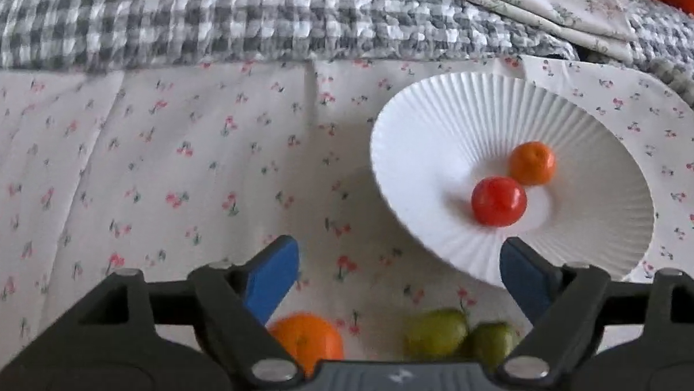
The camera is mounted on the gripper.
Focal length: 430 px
Suppose the photo fades out column by column, beginning on the right. Is the tomato at (499, 201) gone before the middle of the picture?
(A) yes
(B) no
Answer: A
If a pan meant to centre the small orange at (532, 163) went the right way but far too far, which edge of the view would the small orange at (532, 163) drift toward, right or left?
(A) left
(B) right
Answer: A
